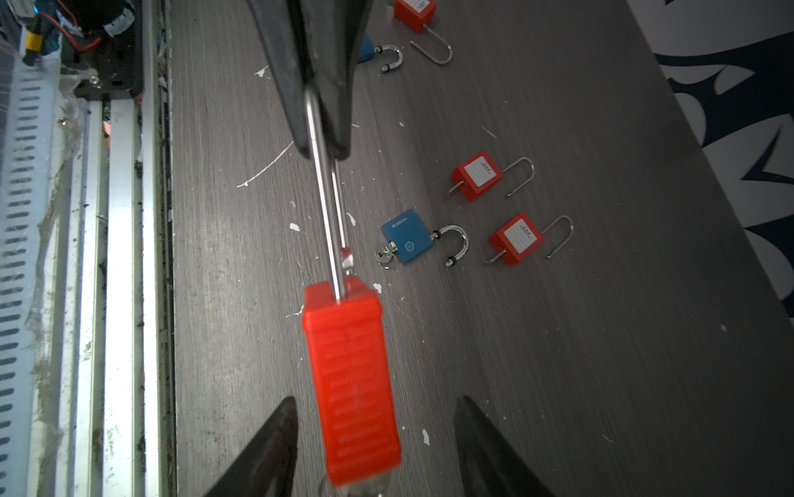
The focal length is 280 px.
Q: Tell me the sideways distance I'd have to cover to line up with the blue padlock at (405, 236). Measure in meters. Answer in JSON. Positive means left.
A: {"left_m": -0.031}
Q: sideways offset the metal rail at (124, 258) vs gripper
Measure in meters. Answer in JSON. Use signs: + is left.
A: {"left_m": 0.236}
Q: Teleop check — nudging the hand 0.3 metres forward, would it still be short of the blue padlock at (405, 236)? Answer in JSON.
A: {"answer": false}
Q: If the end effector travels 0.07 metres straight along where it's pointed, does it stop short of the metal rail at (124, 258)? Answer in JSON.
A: {"answer": true}
